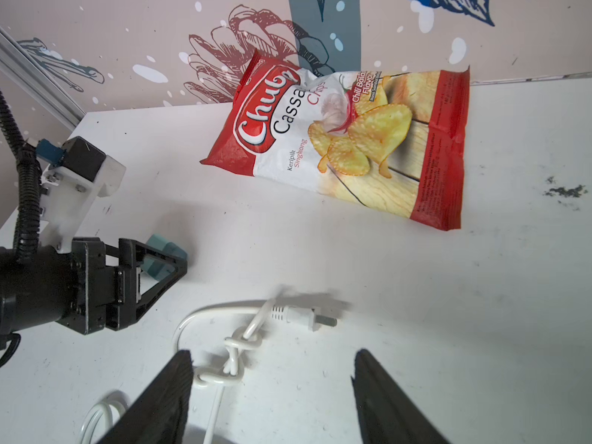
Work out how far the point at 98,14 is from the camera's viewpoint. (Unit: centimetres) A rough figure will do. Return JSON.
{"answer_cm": 36}
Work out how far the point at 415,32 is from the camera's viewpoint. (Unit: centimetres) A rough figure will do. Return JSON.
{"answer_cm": 32}
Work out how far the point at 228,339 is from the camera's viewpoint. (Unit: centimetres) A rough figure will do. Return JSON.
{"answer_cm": 21}
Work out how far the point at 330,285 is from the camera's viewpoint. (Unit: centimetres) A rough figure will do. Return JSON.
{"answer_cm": 25}
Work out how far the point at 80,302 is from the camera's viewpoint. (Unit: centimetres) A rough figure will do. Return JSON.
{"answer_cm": 18}
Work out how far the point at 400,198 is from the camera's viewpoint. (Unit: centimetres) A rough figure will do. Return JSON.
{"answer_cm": 25}
